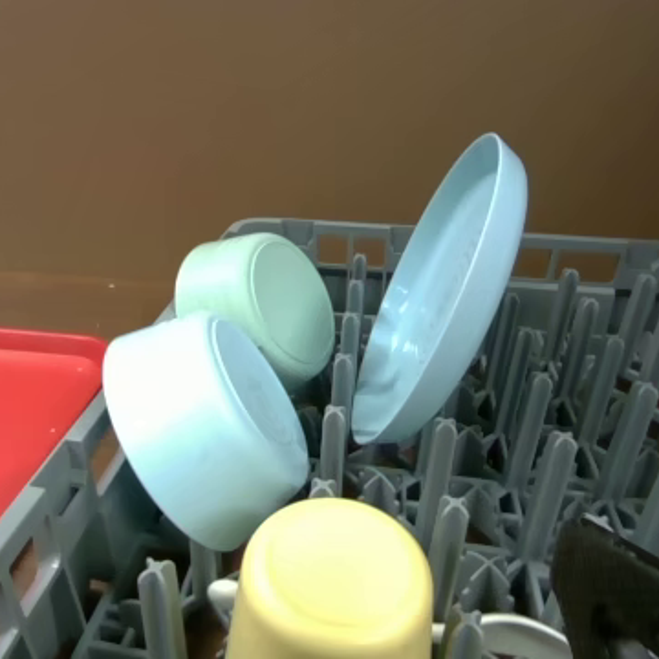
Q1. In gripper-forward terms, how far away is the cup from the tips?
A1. I'd say 0.054 m.

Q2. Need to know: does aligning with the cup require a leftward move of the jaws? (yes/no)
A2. No

